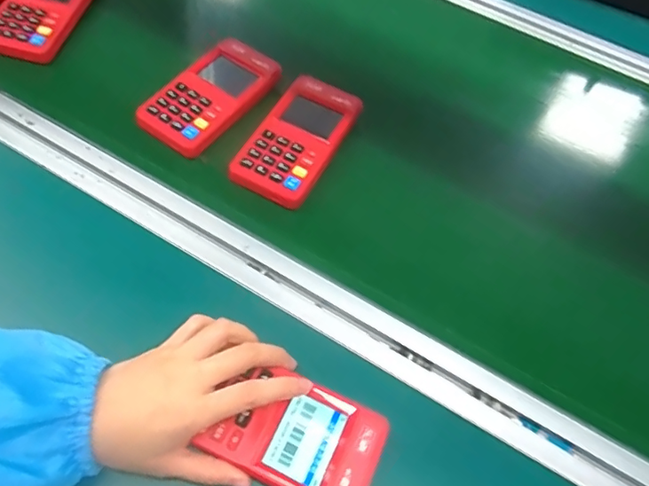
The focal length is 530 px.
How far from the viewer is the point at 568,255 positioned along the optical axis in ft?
2.154

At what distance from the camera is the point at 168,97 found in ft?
1.555

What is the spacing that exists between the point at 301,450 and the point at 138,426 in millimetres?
102

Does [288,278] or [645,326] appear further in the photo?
[645,326]

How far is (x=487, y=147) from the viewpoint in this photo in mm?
670

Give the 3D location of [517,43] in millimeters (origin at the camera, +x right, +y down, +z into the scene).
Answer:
(217, -227, 618)

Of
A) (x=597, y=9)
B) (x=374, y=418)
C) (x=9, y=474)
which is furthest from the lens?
(x=597, y=9)

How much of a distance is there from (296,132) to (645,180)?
410 millimetres

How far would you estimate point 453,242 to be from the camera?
707 mm

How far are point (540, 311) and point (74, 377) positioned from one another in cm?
54.5

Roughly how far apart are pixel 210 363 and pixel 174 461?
0.062 m

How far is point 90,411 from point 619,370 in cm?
55.3

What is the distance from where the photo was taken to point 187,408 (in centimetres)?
30.8

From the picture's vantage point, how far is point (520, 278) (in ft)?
2.215

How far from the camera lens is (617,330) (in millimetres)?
620

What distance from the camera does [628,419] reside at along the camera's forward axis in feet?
1.882

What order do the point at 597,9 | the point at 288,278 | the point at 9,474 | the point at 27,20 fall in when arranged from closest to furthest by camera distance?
the point at 9,474 → the point at 288,278 → the point at 27,20 → the point at 597,9

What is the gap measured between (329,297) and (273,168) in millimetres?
121

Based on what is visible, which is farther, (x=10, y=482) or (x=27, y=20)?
(x=27, y=20)

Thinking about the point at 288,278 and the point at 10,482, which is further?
the point at 288,278

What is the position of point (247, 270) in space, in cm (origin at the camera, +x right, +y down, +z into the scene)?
(-6.4, 2.2, 43.2)

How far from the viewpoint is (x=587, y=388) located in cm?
61.2

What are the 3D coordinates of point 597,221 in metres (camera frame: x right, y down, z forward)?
(0.316, -0.025, 0.643)
